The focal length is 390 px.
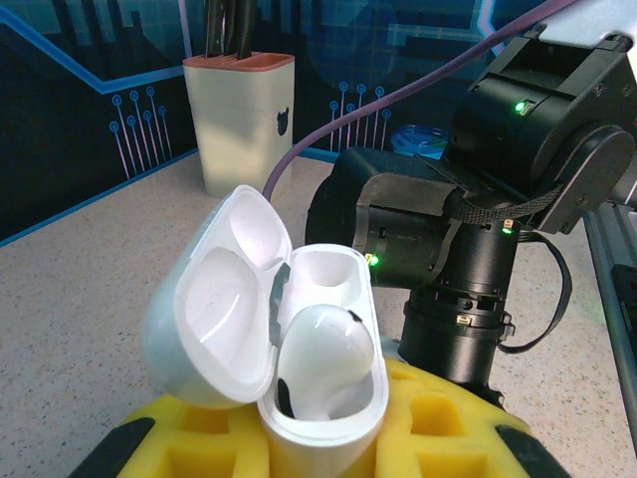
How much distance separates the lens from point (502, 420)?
62 millimetres

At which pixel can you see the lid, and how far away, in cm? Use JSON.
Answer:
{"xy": [215, 309], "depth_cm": 6.0}

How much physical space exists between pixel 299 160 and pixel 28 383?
1.819 ft

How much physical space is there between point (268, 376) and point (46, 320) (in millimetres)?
436

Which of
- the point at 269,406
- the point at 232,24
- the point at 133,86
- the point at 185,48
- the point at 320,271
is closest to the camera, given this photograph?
the point at 269,406

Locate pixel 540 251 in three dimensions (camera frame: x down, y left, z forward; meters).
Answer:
(0.018, -0.302, 0.522)

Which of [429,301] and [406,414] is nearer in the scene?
[406,414]

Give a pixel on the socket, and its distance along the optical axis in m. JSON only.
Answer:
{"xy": [322, 277], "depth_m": 0.095}

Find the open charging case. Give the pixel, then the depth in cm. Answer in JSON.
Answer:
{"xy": [322, 428], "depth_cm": 5.5}

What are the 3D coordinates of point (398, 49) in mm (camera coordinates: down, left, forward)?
(-332, -141, 676)

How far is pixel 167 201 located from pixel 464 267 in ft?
1.70

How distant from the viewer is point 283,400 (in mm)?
62

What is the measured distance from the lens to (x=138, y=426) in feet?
0.20

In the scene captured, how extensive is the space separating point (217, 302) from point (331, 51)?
75.9 centimetres

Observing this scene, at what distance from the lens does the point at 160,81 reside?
0.71 m

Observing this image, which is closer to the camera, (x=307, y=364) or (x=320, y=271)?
(x=307, y=364)

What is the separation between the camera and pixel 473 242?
0.21 metres

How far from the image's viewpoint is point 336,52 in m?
0.72

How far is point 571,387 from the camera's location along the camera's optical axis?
0.34 m

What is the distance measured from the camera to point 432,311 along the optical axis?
224mm
